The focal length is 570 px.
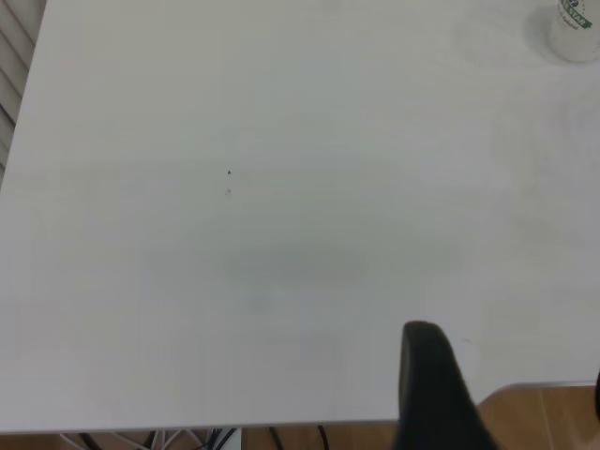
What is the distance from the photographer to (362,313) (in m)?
0.496

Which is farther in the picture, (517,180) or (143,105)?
(143,105)

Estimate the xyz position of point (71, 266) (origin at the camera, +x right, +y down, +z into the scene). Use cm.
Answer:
(-21.1, 3.1, 52.1)

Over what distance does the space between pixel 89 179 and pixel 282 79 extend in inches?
8.75

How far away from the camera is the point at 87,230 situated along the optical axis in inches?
21.17

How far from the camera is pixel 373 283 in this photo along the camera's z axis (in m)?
0.507

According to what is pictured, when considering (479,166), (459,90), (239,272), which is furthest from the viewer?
(459,90)

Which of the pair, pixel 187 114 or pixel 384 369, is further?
pixel 187 114

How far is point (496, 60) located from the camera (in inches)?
24.24

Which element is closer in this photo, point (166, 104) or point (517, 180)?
point (517, 180)

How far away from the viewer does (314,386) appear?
46.9 cm

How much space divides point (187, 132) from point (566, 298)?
389 millimetres

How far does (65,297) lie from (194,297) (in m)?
0.113

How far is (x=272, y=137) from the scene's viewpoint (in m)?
0.579

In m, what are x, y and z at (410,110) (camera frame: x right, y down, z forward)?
(0.106, -0.125, 0.590)

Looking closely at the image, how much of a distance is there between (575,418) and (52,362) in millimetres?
1130

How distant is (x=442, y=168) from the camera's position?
1.832 feet

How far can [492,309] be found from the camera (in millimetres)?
495

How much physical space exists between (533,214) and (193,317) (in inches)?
12.70

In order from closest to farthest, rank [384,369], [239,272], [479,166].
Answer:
[384,369], [239,272], [479,166]

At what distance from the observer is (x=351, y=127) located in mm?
582

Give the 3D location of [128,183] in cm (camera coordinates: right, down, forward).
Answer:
(-17.2, -4.7, 55.9)

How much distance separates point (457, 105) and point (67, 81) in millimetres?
412
